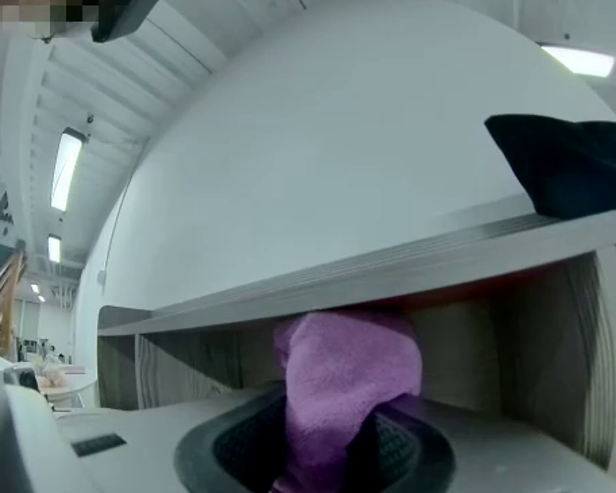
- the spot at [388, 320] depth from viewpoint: 9cm
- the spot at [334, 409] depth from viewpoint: 6cm
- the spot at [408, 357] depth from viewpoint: 8cm
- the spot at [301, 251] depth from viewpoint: 25cm
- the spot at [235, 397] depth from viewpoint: 7cm
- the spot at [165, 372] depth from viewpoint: 16cm
